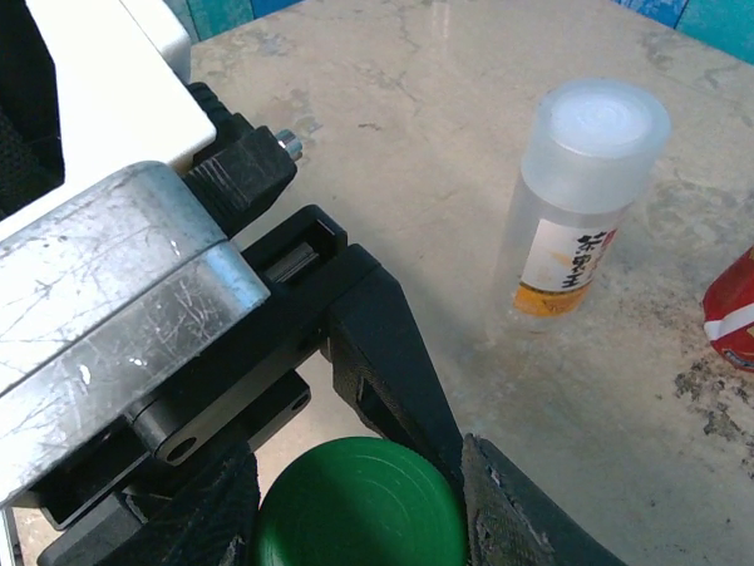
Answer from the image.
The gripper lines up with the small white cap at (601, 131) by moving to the right.
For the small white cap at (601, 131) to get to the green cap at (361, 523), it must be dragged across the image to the left.
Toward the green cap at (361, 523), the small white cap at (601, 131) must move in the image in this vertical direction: down.
